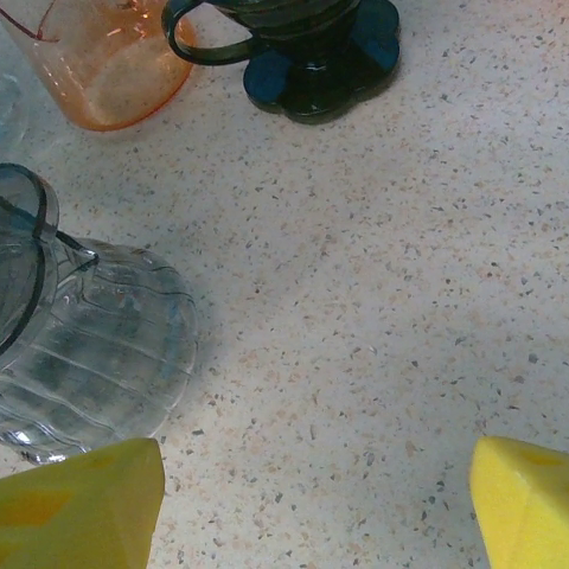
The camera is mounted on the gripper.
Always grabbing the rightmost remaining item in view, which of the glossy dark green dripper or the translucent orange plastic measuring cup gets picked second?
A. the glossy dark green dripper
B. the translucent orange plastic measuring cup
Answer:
B.
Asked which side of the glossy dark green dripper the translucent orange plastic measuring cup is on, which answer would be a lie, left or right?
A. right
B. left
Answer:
A.
